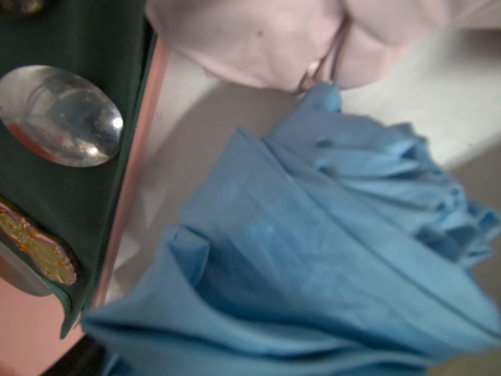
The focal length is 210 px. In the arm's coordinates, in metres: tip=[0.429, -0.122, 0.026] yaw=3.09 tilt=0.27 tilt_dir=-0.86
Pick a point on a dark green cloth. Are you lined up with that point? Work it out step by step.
Dark green cloth: pixel (92, 38)
Where the gripper would land: (231, 286)
Gap right in the image ≈ -0.055 m
Gap up in the image ≈ 0.103 m
Image right, in the arm's axes = (cos(yaw), sin(yaw)) = (cos(3.09), sin(3.09)) = (-0.999, 0.052)
Image up, in the arm's axes = (-sin(yaw), cos(yaw)) = (-0.052, -0.999)
Move = gap right × image right + gap up × image up = -0.055 × (-0.999, 0.052) + 0.103 × (-0.052, -0.999) = (0.050, -0.106) m
New position = tip + move = (0.429, -0.122) + (0.050, -0.106) = (0.479, -0.228) m
Distance to move = √(0.050² + (-0.106)²) = 0.117 m
Lined up (within 0.02 m)? 0.117 ≥ 0.02, so no
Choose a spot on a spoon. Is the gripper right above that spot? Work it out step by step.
Spoon: pixel (54, 111)
Where the gripper would land: (231, 286)
Gap right in the image ≈ -0.076 m
Gap up in the image ≈ 0.077 m
Image right, in the arm's axes = (cos(yaw), sin(yaw)) = (cos(3.09), sin(3.09)) = (-0.999, 0.052)
Image up, in the arm's axes = (-sin(yaw), cos(yaw)) = (-0.052, -0.999)
Move = gap right × image right + gap up × image up = -0.076 × (-0.999, 0.052) + 0.077 × (-0.052, -0.999) = (0.072, -0.081) m
New position = tip + move = (0.429, -0.122) + (0.072, -0.081) = (0.501, -0.203) m
Distance to move = √(0.072² + (-0.081)²) = 0.108 m
Lined up (within 0.02 m)? 0.108 ≥ 0.02, so no
